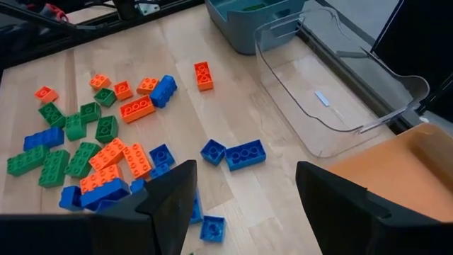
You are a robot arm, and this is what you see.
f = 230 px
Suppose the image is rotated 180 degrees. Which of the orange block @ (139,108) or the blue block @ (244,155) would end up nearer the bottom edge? The orange block
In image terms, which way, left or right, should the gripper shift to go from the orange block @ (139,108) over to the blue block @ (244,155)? Right
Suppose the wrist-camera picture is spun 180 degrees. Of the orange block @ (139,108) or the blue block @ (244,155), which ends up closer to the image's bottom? The orange block
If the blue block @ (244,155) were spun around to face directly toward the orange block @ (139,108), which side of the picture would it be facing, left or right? Left
